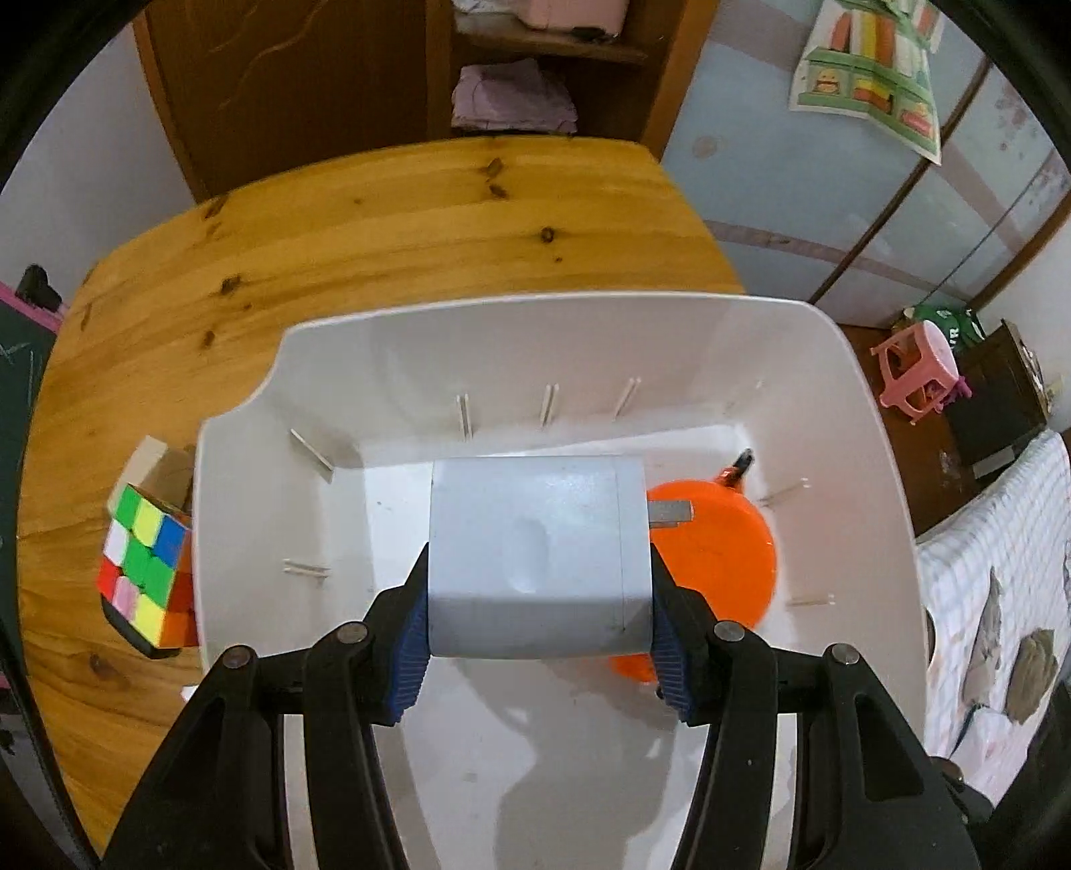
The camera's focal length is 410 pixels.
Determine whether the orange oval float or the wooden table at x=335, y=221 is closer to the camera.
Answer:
Looks like the orange oval float.
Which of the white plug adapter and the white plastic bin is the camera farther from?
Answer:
The white plastic bin lies farther out.
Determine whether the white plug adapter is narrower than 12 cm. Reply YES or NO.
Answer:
YES
